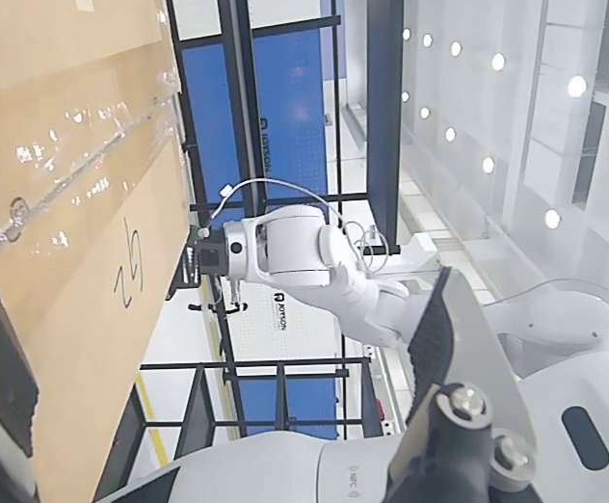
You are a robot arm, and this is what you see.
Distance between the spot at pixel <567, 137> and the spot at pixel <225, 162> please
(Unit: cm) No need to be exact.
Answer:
approx. 327 cm
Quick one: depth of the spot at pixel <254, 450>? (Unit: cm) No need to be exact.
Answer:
approx. 58 cm
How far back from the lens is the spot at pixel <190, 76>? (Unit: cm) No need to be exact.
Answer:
approx. 298 cm
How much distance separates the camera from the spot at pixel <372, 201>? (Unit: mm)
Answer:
approx. 1283 mm
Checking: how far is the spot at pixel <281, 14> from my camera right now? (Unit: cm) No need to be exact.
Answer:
approx. 292 cm
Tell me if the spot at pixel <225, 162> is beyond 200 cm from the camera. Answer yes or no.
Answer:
yes
